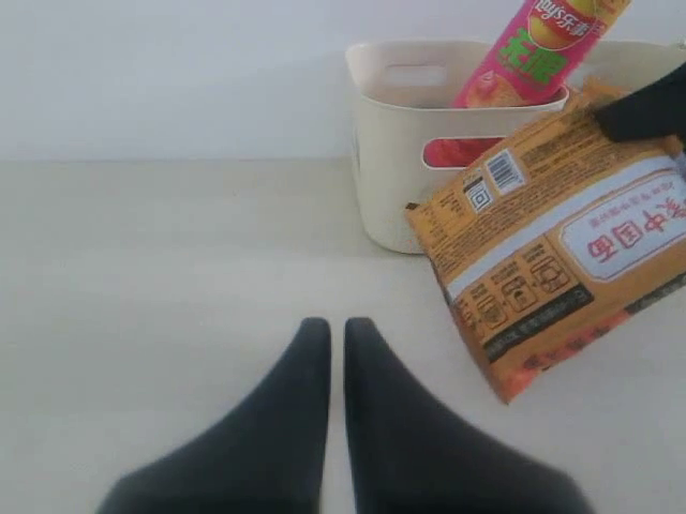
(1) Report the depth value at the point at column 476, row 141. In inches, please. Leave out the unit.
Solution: 17.7
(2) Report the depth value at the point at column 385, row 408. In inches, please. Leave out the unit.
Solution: 3.0
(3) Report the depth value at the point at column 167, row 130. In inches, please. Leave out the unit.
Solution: 25.6
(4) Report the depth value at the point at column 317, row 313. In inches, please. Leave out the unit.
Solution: 16.5
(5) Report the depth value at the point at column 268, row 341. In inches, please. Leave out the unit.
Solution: 15.4
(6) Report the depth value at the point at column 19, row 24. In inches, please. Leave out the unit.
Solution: 22.7
